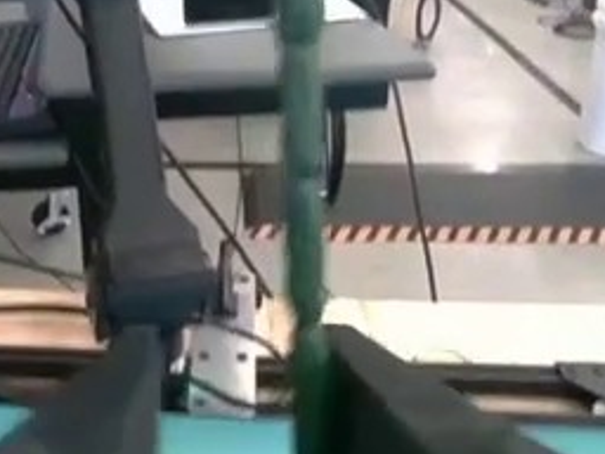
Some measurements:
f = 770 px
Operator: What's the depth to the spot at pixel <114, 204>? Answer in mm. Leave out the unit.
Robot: 493
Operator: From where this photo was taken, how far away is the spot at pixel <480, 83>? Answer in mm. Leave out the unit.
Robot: 3631
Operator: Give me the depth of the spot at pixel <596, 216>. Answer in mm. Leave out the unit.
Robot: 2644
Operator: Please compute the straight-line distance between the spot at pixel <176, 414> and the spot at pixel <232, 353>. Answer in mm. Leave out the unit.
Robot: 63
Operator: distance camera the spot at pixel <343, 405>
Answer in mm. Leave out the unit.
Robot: 107
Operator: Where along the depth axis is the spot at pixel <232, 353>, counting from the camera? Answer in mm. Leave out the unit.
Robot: 579
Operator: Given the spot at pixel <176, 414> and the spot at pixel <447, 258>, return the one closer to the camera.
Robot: spot at pixel <176, 414>
